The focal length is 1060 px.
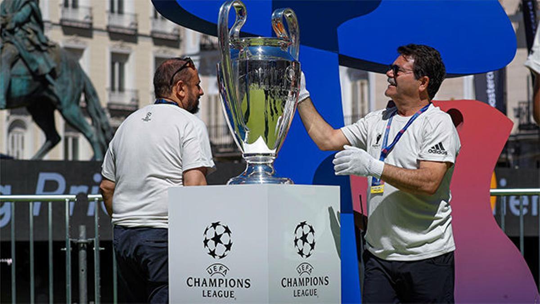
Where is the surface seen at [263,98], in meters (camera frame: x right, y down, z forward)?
(-0.02, -0.20, 3.88)

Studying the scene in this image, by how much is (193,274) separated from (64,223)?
5455 millimetres

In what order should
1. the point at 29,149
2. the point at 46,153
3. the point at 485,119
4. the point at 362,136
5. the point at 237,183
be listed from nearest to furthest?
1. the point at 237,183
2. the point at 362,136
3. the point at 485,119
4. the point at 46,153
5. the point at 29,149

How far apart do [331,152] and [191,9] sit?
1.03 metres

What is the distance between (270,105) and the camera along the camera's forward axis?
3.89 metres

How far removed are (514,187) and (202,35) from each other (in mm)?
27208

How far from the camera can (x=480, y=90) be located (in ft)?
73.4

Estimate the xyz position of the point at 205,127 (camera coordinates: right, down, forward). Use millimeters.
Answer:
(-270, -102, 4445)

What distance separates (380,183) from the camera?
421 centimetres

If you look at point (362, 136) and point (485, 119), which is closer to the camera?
point (362, 136)

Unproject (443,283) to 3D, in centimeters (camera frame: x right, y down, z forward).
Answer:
(69, 53, 423)

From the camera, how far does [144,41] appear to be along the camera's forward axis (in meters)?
40.3

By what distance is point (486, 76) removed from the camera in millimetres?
22938

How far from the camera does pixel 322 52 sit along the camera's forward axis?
5.53 meters

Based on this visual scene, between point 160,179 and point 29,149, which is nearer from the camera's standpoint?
point 160,179

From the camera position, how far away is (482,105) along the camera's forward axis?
637 centimetres

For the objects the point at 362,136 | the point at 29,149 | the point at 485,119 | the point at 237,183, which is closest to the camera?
the point at 237,183

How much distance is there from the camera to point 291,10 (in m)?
4.08

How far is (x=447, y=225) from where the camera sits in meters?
4.23

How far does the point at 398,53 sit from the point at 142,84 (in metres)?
34.4

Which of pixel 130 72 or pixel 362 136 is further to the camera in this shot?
pixel 130 72

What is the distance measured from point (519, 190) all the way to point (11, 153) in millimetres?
30807

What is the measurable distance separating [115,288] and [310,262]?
11.0 ft
